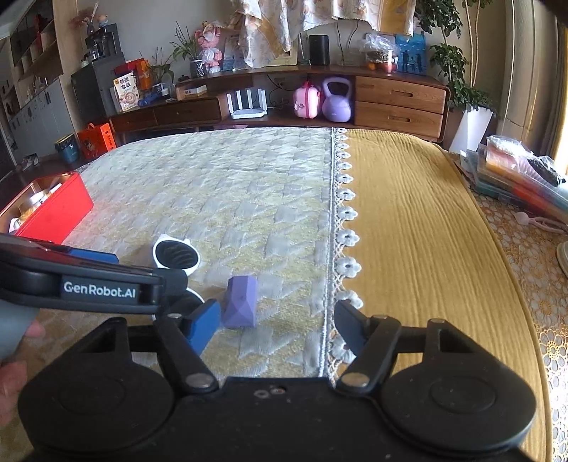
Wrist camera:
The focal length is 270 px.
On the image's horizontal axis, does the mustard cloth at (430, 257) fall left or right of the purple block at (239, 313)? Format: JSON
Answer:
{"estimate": "right"}
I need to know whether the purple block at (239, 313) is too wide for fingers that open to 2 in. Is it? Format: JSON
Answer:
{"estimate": false}
